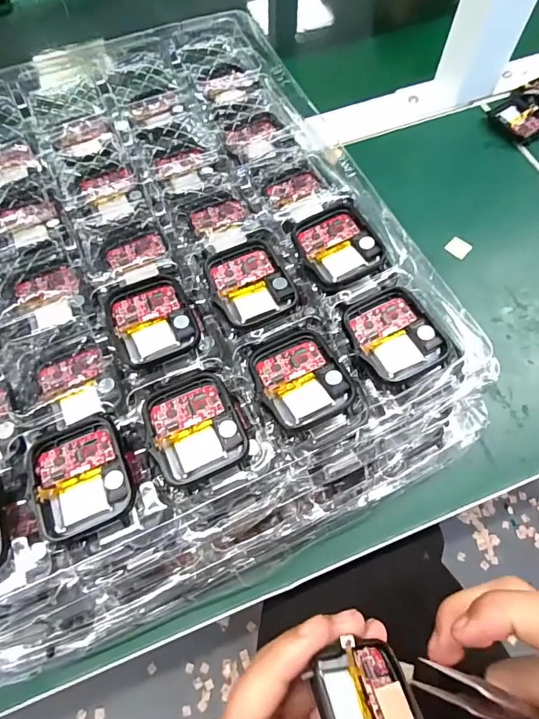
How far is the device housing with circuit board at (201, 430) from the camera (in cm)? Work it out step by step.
Endpoints: (172, 385), (213, 474)
Real size ~ 4.2 cm
Apparent size = sqrt((213 - 172)**2 + (474 - 385)**2) = 98 px
Focal length ~ 410 px
Depth = focal length * real size / apparent size = 410 * 4.2 / 98 = 17.6 cm
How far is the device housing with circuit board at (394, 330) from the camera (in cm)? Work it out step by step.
Endpoints: (371, 298), (417, 375)
Real size ~ 4.1 cm
Apparent size = sqrt((417 - 371)**2 + (375 - 298)**2) = 90 px
Depth = focal length * real size / apparent size = 410 * 4.1 / 90 = 18.7 cm
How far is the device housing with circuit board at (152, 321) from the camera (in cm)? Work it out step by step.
Endpoints: (112, 337), (193, 310)
Real size ~ 4.1 cm
Apparent size = sqrt((193 - 112)**2 + (337 - 310)**2) = 85 px
Depth = focal length * real size / apparent size = 410 * 4.1 / 85 = 19.8 cm
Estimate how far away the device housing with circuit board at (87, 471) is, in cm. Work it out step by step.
Endpoints: (65, 431), (95, 530)
Real size ~ 4.3 cm
Apparent size = sqrt((95 - 65)**2 + (530 - 431)**2) = 103 px
Depth = focal length * real size / apparent size = 410 * 4.3 / 103 = 17.1 cm
